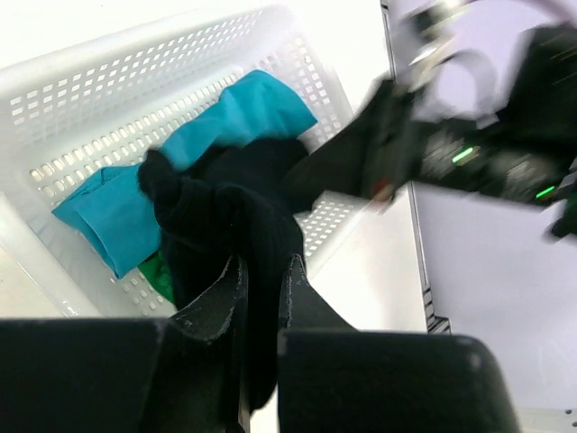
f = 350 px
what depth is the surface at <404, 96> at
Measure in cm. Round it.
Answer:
25 centimeters.
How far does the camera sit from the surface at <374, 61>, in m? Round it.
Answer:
0.66 meters.
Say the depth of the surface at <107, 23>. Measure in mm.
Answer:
345 millimeters.
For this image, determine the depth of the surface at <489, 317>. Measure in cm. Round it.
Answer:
72 centimeters.
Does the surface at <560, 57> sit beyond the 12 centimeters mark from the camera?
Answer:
Yes.
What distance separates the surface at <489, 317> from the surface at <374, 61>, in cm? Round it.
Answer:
56 centimeters.
